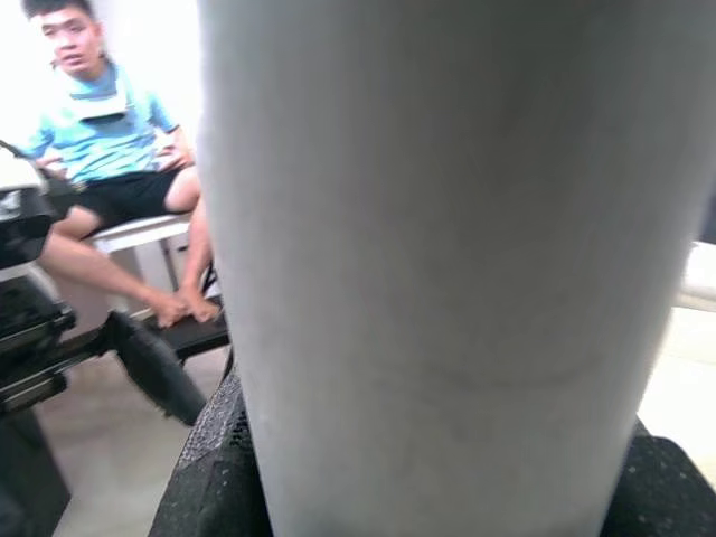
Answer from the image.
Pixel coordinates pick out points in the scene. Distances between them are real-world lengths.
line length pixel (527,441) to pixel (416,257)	2.8 centimeters
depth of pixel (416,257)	4.5 centimeters
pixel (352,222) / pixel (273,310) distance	1.6 centimeters
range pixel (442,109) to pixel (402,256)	1.4 centimeters
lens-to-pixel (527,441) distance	5.5 centimeters
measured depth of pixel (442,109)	4.0 centimeters
